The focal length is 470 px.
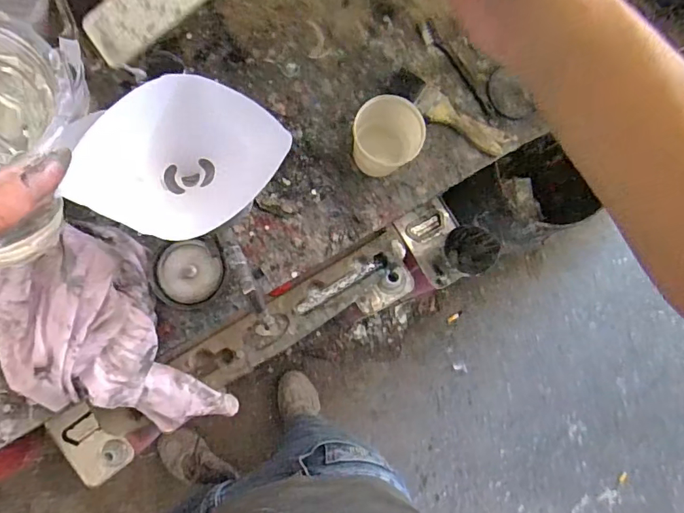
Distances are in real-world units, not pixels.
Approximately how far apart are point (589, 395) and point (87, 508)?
1.375 metres

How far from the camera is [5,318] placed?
0.508 meters

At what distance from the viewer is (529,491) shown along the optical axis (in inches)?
50.50

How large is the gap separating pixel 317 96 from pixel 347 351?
80.2 cm

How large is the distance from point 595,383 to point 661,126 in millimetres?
1350

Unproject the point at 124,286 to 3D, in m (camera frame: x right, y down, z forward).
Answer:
(-0.261, 0.037, 0.568)

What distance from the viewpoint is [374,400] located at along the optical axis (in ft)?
4.224

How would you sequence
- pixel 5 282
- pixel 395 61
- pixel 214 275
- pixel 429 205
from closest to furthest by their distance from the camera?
pixel 5 282, pixel 214 275, pixel 395 61, pixel 429 205

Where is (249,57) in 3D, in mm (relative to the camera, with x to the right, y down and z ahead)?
(-134, -288, 686)

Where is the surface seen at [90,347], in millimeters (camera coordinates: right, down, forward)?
(-285, 103, 534)

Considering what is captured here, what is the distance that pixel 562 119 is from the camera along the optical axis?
0.780 ft

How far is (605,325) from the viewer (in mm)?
1388

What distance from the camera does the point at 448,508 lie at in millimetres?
1284

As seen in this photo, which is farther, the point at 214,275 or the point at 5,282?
the point at 214,275

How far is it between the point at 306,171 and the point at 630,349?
1.193 meters

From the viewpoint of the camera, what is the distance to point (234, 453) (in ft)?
4.097

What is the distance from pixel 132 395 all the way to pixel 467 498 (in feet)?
3.451

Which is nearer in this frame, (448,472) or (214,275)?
(214,275)

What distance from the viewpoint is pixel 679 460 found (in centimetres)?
134.6

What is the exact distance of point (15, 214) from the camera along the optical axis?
18.6 centimetres

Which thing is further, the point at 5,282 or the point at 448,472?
the point at 448,472

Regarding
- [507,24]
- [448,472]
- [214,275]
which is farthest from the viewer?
[448,472]

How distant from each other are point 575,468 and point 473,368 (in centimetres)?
39.6
